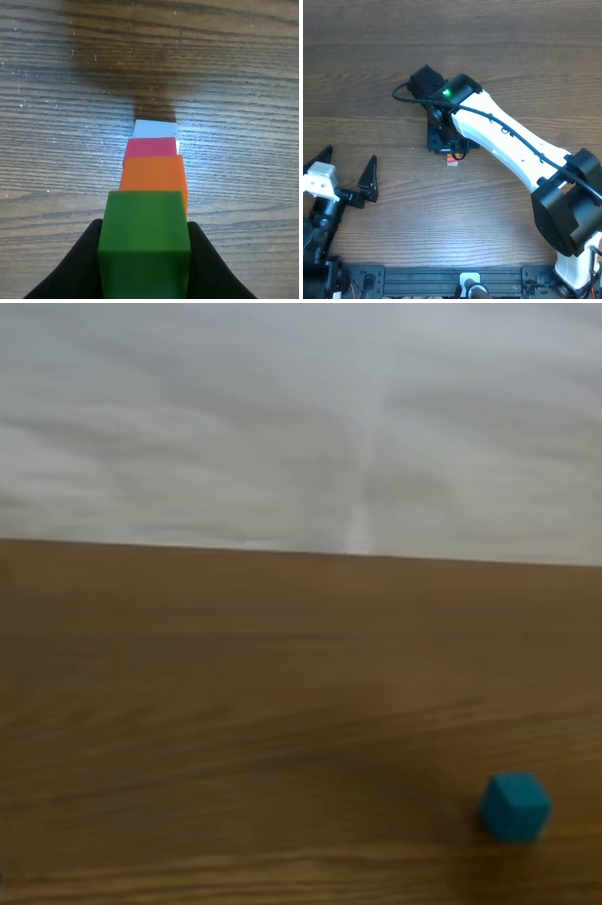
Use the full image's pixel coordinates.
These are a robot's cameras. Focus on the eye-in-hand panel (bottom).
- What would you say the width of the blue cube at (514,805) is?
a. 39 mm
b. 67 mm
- a
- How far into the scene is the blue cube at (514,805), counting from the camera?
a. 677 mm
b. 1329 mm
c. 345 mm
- c
